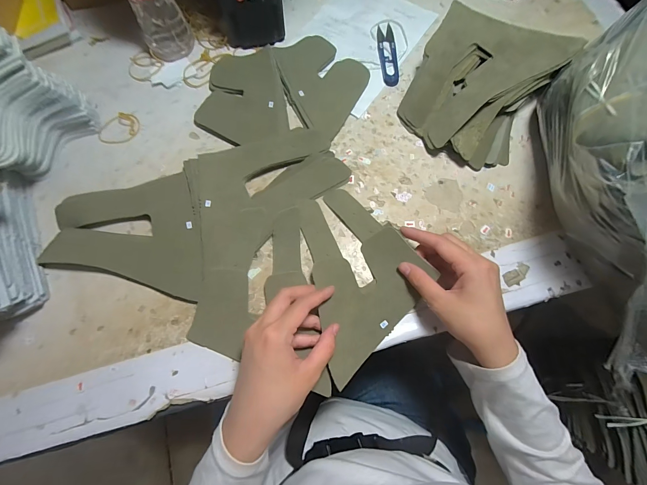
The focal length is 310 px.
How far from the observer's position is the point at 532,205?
35.0 cm

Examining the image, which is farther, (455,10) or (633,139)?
(455,10)

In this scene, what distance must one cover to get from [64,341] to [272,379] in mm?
230

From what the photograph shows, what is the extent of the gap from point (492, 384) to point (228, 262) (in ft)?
0.882

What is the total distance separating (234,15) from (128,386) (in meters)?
0.427

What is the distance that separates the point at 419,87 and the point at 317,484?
0.428m

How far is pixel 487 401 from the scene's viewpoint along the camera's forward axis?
0.938ft

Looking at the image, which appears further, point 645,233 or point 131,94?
point 131,94

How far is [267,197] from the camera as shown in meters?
0.347

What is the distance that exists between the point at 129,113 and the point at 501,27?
1.502ft

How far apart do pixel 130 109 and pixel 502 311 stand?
1.568 ft

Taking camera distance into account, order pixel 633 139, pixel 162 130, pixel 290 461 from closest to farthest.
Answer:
pixel 633 139 → pixel 290 461 → pixel 162 130

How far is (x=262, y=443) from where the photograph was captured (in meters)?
0.233

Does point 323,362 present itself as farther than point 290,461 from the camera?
No

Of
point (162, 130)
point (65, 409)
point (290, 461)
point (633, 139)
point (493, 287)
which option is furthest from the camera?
point (162, 130)

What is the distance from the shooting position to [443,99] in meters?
0.364

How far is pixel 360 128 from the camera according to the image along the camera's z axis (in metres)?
0.384

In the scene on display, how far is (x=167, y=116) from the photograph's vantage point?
390mm

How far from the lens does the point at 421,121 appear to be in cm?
37.3

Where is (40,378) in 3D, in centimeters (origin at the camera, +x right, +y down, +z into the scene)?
(-27.6, 13.3, 30.1)

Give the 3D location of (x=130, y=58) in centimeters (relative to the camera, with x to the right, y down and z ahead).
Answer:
(-26.1, -24.8, 41.6)

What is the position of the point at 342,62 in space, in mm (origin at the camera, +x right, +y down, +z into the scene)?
(25, -237, 406)

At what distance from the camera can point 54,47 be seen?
1.337ft
